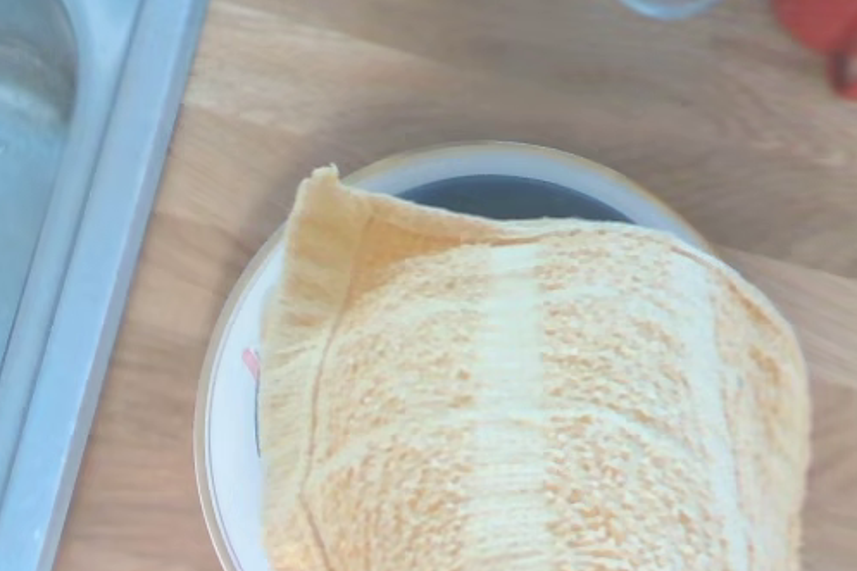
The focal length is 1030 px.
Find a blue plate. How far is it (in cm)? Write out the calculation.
Position in the image: (504, 197)
Endpoints: (402, 194), (595, 199)
Apparent size = √((595 - 402)² + (199 - 194)²) = 193 px
Physical size ≈ 8.5 cm
Distance = focal length · physical size / apparent size = 1030 · 8.5 / 193 = 45.4 cm
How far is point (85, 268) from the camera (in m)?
0.46
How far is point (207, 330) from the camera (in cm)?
46.6
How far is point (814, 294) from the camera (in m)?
0.49
